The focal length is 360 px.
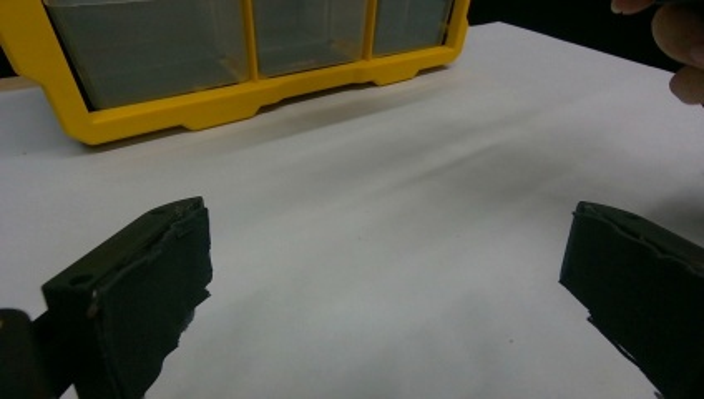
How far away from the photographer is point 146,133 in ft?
0.888

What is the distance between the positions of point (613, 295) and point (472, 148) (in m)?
0.232

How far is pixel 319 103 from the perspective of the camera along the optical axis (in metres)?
0.332

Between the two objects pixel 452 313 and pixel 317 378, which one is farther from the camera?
pixel 452 313

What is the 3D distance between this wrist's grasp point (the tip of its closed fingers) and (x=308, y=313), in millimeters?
74

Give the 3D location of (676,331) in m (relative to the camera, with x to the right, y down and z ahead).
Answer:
(0.055, 0.022, 0.061)

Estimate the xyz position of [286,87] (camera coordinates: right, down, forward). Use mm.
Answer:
(-57, -97, 310)

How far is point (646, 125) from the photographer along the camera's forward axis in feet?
1.145

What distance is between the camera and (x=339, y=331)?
0.159m

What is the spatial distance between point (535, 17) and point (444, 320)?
649 mm

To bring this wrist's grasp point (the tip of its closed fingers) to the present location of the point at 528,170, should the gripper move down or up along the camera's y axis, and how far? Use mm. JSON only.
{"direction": "up", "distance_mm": 30}

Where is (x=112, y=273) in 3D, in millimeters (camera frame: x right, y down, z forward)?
(-41, 13, 61)

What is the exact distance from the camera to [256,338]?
0.504 feet

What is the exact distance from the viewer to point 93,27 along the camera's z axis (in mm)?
218

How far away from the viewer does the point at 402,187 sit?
244 millimetres

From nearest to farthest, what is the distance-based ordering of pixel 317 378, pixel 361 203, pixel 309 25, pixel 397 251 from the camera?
1. pixel 317 378
2. pixel 397 251
3. pixel 361 203
4. pixel 309 25

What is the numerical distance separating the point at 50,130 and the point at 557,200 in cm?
36.7

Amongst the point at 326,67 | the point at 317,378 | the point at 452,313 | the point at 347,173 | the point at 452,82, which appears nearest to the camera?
the point at 317,378

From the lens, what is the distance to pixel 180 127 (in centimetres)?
28.2

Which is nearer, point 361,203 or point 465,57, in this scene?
point 361,203

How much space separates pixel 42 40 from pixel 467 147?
0.932 ft

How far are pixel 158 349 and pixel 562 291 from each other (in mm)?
186

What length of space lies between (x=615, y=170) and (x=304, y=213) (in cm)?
24.6

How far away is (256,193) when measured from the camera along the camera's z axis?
22.7 cm

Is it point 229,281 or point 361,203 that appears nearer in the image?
point 229,281

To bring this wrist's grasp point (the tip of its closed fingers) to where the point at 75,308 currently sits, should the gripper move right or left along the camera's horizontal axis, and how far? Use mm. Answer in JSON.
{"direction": "left", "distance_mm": 53}

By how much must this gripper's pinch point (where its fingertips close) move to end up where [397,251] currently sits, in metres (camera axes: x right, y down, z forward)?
(0.015, 0.021, 0.084)
